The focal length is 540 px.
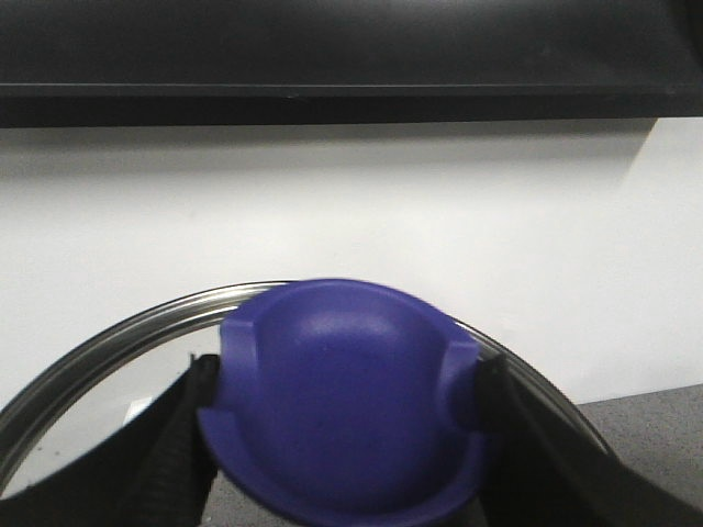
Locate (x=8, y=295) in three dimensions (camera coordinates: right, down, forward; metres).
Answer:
(-0.223, 0.035, 0.354)

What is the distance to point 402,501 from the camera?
3.72 inches

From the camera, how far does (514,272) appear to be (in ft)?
1.510

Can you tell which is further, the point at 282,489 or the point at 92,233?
the point at 92,233

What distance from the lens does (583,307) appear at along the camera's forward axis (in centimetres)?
49.6

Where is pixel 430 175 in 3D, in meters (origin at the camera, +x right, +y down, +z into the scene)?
(0.059, -0.050, 0.408)

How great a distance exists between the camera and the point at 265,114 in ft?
0.984

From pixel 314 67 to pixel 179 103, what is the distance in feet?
0.255

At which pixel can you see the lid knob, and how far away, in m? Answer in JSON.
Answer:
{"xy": [346, 400], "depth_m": 0.111}

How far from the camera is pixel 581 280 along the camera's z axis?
483 millimetres

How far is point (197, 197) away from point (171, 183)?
0.059 ft

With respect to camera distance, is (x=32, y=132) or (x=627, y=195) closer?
(x=32, y=132)

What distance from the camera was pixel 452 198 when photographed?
42.0 centimetres

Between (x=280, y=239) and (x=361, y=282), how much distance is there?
27.2 cm

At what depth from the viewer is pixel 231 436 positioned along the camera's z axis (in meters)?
0.092

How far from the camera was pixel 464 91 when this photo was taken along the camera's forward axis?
12.80 inches

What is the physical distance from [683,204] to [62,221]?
1.618 ft

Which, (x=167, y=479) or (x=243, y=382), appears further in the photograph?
(x=243, y=382)
